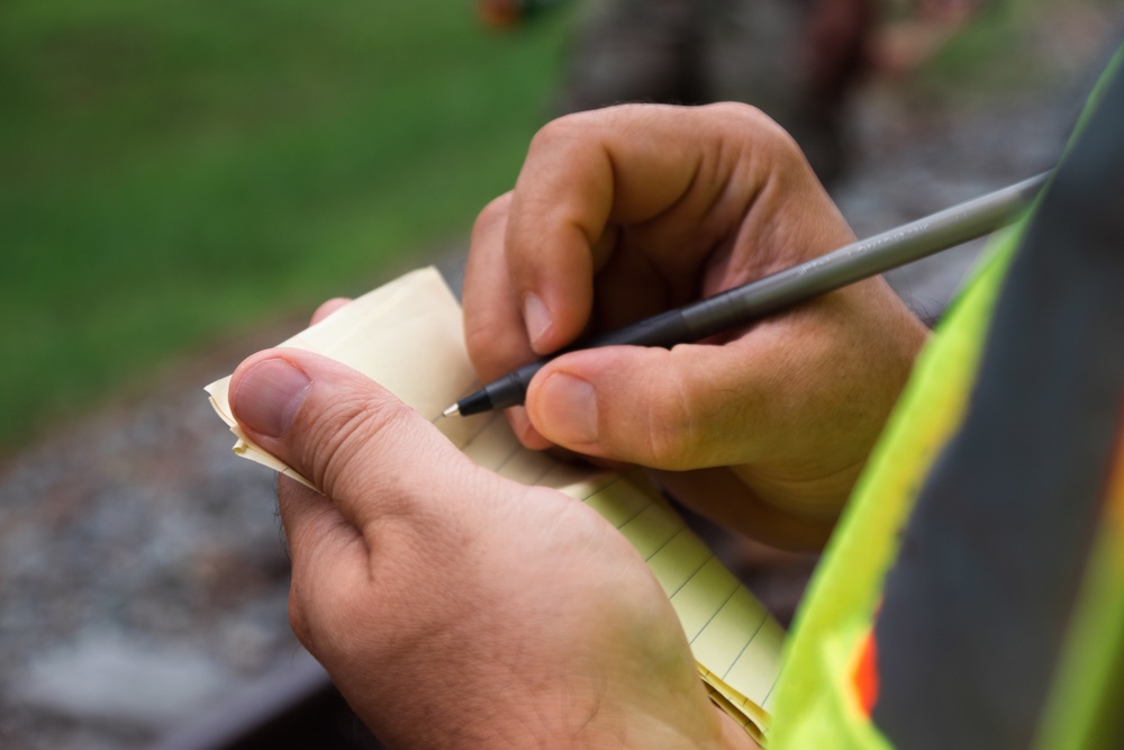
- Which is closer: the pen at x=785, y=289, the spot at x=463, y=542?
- the spot at x=463, y=542
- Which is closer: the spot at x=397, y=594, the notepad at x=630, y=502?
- the spot at x=397, y=594
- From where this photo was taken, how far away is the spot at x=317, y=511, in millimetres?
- ~293 mm
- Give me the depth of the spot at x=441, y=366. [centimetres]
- ~33.8 cm
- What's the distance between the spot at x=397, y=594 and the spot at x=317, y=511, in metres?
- ~0.031 m
